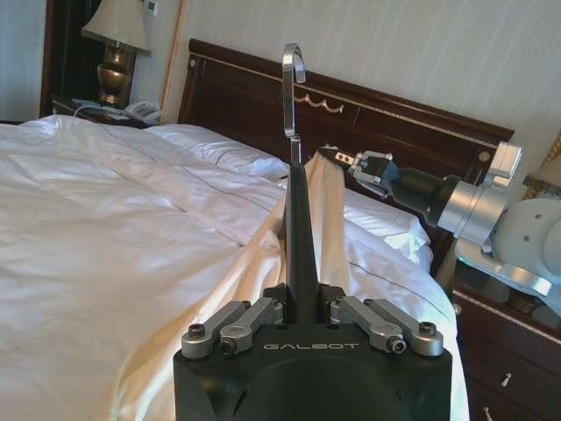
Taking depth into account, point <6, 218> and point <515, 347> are 162 cm apart.
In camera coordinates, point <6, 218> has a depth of 78 cm.
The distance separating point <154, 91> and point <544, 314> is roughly 265 cm.
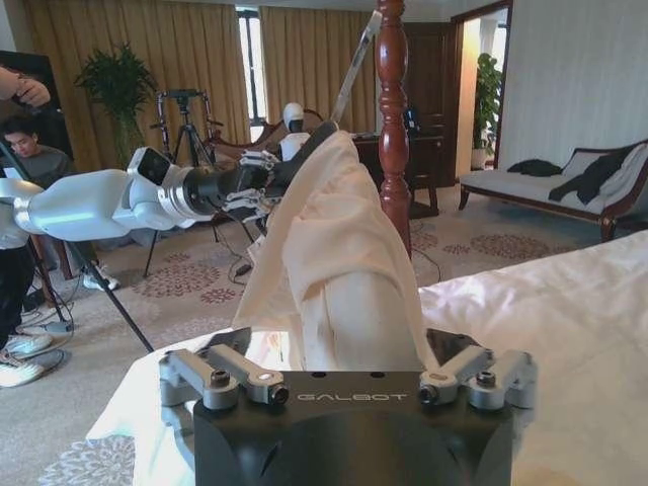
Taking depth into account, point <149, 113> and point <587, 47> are 440 cm apart.
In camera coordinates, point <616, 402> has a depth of 61 cm.
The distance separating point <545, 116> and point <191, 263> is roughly 372 cm.
